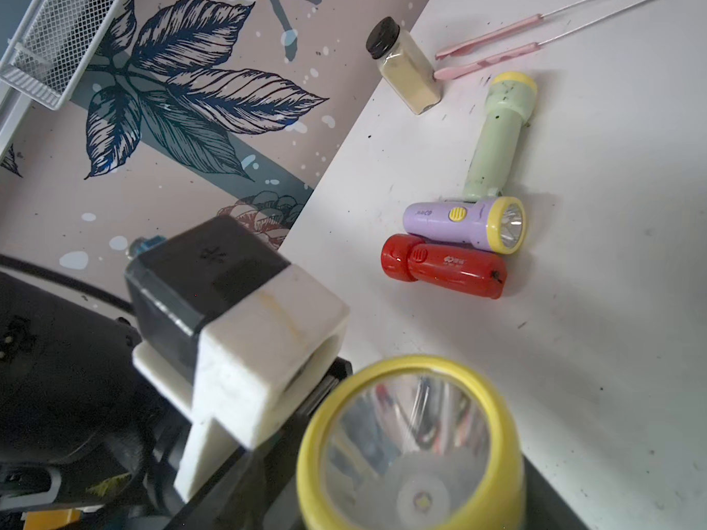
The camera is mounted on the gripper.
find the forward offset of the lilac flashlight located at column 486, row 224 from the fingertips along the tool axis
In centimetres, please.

Estimated 20.8 centimetres.

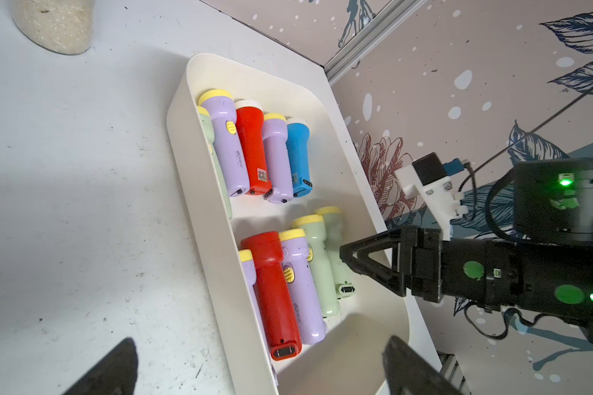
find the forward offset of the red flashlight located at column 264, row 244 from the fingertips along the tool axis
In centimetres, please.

Estimated 16.5 centimetres.

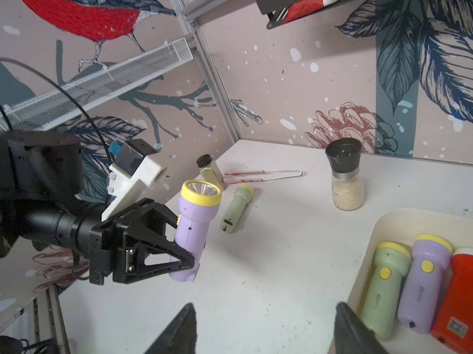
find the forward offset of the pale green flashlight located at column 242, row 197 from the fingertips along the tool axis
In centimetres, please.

Estimated 40.5 centimetres.

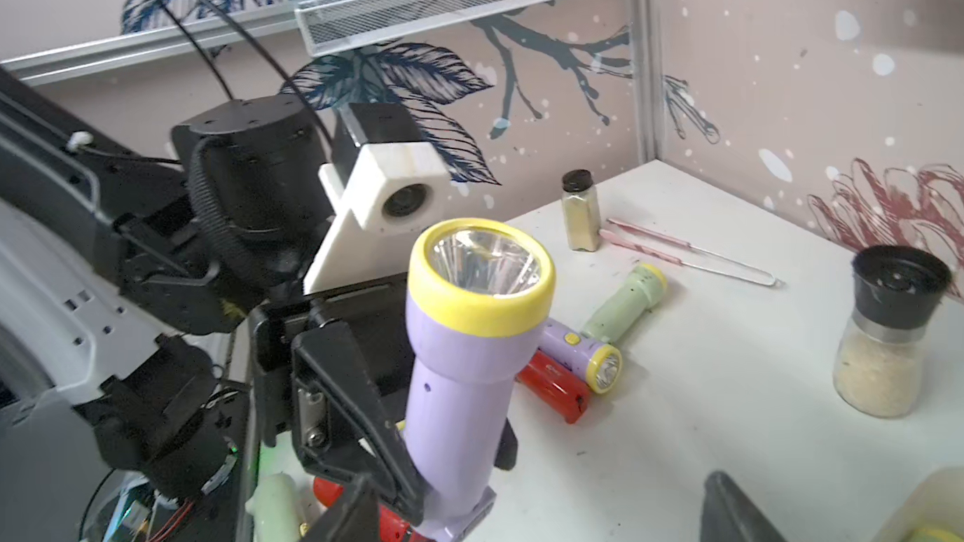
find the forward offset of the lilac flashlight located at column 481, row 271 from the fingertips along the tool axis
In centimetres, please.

Estimated 6.7 centimetres.

